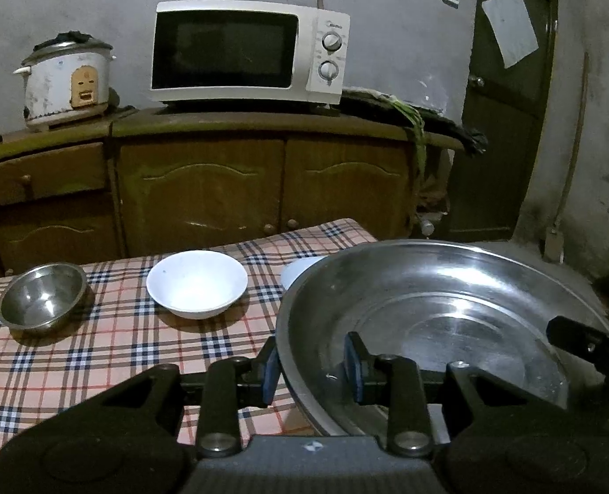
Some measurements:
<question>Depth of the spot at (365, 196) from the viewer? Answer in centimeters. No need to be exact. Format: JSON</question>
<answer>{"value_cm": 85}</answer>
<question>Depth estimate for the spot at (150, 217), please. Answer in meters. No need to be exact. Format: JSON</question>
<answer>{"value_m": 0.70}</answer>
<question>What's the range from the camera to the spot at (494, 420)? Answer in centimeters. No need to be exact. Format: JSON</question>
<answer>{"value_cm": 6}</answer>
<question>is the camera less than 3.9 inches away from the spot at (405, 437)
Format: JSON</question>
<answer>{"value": true}</answer>
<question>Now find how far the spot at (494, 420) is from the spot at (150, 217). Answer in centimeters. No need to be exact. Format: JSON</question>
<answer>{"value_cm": 77}</answer>
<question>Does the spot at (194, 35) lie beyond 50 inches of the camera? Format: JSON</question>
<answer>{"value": false}</answer>
